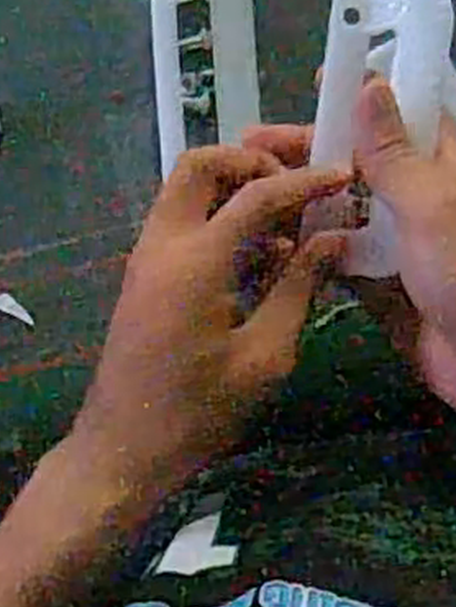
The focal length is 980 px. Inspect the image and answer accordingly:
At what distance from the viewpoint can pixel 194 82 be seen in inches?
20.69

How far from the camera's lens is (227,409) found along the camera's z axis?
395mm

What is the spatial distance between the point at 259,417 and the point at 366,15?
175 millimetres

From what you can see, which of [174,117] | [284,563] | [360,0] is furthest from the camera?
[174,117]

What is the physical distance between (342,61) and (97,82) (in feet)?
0.563

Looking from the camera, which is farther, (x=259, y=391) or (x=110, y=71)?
(x=110, y=71)

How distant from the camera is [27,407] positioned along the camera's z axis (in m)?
0.542

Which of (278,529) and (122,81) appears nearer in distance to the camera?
(278,529)

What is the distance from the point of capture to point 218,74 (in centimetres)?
52.7

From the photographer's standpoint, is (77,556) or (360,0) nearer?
(77,556)

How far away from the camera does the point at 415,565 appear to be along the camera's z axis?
0.376 meters

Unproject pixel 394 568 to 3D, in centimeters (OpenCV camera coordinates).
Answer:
(6.2, 10.0, 37.7)

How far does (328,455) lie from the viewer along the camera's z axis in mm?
392

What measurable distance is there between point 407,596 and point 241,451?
0.266 ft

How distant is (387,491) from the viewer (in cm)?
38.7

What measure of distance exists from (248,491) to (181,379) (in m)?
0.051

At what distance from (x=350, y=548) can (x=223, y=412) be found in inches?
2.78

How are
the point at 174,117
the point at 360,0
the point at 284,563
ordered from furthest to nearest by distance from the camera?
the point at 174,117 → the point at 360,0 → the point at 284,563

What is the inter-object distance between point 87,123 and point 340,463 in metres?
0.250

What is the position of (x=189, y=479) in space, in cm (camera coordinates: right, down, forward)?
(-1.6, 6.9, 38.7)

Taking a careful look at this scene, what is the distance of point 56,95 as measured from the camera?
53.7cm

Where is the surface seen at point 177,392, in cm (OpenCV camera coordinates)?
(-2.0, 3.6, 39.4)

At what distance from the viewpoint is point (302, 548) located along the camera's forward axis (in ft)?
1.248
